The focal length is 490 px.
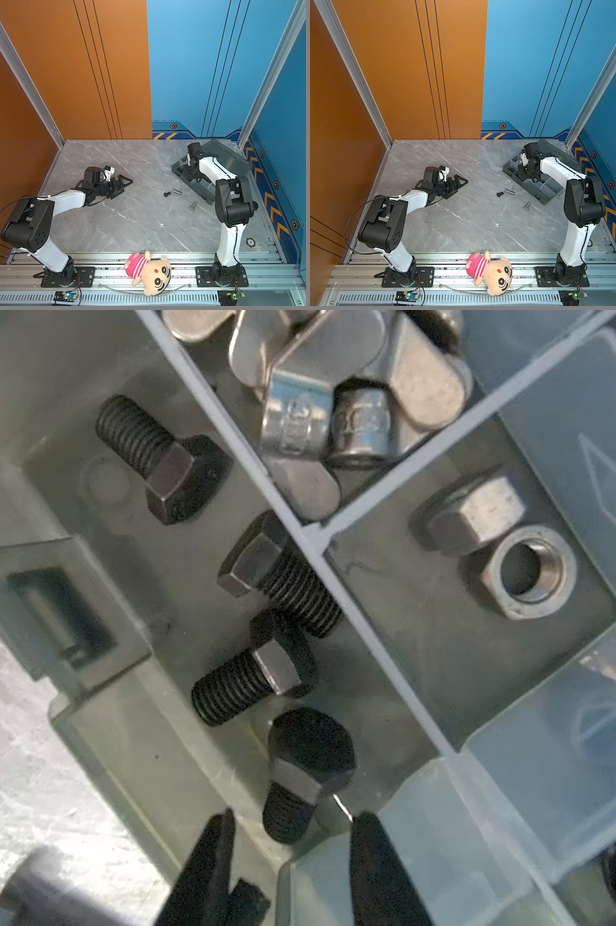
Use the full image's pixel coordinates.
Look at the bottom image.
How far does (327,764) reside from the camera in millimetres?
131

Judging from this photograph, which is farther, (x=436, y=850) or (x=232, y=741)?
(x=232, y=741)

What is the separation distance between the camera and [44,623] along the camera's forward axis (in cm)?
10.7

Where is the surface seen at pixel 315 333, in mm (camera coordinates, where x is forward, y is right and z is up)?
(105, 2, 60)

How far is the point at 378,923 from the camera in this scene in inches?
2.84

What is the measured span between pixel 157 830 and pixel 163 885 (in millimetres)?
65

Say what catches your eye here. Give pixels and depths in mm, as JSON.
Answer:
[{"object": "black hex-head bolt", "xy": [309, 772], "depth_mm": 128}]

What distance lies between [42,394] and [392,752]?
0.453 ft

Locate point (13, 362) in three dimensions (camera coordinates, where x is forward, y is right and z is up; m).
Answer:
(0.105, -0.068, 0.055)

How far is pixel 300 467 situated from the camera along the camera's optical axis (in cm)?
12.6

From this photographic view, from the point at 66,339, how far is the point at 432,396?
0.09 m

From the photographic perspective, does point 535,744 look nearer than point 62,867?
Yes

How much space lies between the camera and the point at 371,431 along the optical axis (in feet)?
0.39

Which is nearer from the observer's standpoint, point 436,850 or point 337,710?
point 436,850

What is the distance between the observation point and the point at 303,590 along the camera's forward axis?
0.13 metres

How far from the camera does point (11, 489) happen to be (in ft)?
0.46

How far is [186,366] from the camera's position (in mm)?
83

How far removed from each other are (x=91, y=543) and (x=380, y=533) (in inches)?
3.40
